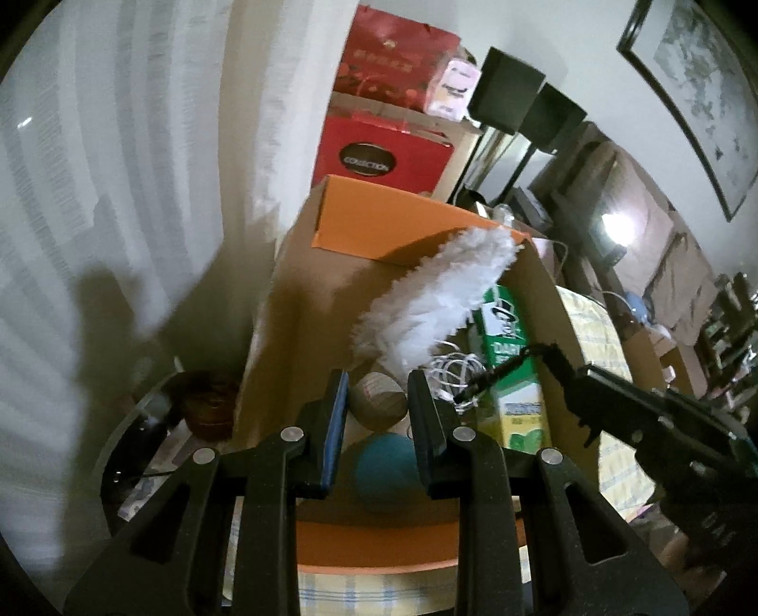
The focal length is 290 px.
Input: If both were identical tools, which would look larger to this wrist camera, the white feather duster or the round wooden ball?
Output: The round wooden ball.
Input: Would the round wooden ball need a longer hook than the white feather duster to pull it in to the camera?
Output: No.
